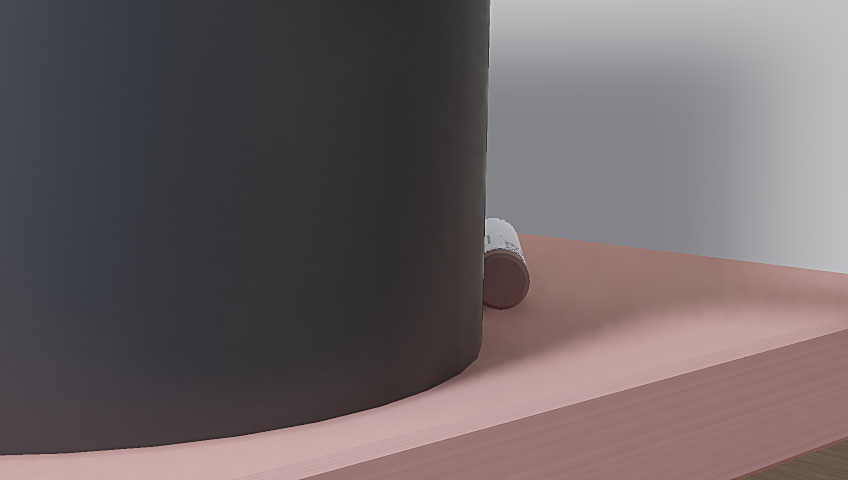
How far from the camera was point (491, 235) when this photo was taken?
0.378m

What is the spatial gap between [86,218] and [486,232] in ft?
0.576

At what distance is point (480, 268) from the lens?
0.967 feet

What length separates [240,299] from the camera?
0.236 metres

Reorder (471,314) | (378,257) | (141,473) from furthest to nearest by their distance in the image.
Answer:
(471,314)
(378,257)
(141,473)

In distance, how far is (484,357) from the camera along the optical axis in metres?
0.298

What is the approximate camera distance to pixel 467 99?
0.902ft

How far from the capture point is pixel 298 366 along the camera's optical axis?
244 millimetres

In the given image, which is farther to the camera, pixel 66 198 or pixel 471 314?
pixel 471 314

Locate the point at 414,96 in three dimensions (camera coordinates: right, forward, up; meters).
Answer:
(-0.002, 0.256, 0.025)

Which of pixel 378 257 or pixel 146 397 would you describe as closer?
pixel 146 397

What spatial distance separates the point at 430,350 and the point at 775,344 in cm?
8.7

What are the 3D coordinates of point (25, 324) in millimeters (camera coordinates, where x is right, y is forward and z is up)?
(-62, 226, -13)

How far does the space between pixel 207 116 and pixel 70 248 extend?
0.097ft

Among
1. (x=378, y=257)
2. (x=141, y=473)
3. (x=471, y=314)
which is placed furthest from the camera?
(x=471, y=314)

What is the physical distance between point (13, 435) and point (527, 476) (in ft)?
0.294

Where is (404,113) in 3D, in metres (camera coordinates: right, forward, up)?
(-0.003, 0.254, 0.022)

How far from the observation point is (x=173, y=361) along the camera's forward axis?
23.3 centimetres

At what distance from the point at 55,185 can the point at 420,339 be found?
7.5cm

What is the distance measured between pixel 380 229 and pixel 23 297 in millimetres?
62

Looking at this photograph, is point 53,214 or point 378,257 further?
point 378,257

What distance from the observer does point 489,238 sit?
37.4cm

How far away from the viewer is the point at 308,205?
24.0 cm
